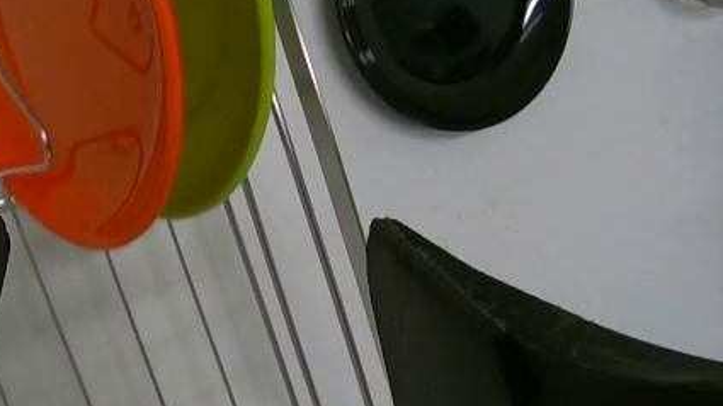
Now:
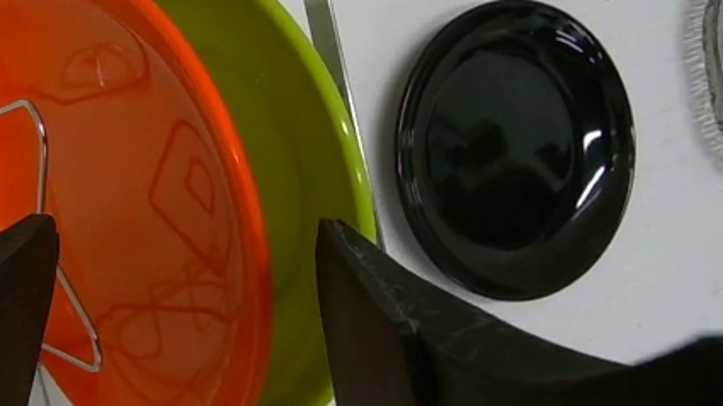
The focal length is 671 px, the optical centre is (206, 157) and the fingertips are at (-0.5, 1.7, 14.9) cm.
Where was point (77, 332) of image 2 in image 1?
[29, 139]
